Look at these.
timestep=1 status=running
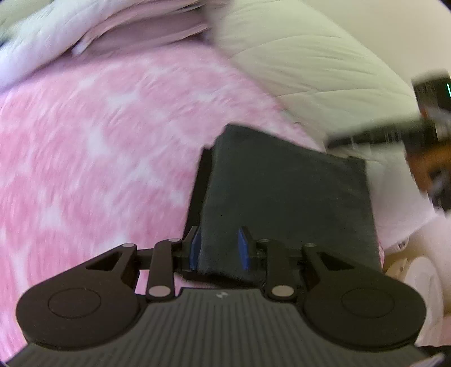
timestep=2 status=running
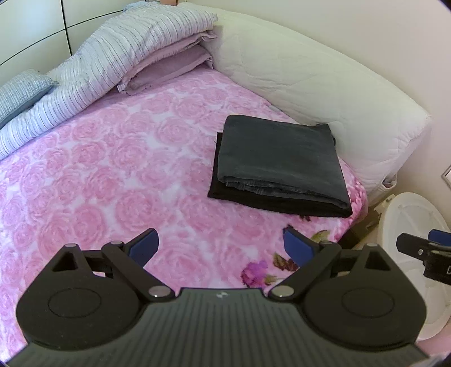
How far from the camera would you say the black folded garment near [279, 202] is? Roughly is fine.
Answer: 339 millimeters
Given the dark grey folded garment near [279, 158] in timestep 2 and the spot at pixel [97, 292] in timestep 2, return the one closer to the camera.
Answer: The spot at pixel [97, 292] in timestep 2
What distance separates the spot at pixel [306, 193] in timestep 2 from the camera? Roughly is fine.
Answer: 326 millimeters
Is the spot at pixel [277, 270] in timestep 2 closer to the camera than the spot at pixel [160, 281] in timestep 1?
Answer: No
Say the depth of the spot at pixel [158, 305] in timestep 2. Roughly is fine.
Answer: 48 millimeters
